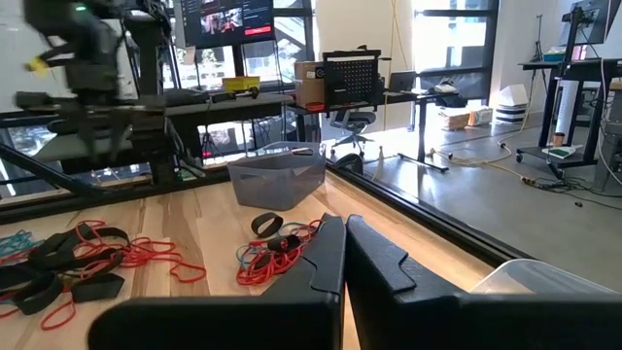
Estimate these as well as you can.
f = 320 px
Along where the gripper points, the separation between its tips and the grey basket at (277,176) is 0.416 meters.
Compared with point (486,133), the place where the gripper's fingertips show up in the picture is lower.
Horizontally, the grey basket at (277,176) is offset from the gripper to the left.
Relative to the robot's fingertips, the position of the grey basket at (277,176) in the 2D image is higher.
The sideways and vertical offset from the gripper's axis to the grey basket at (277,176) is 0.080 meters to the left and 0.136 meters down.
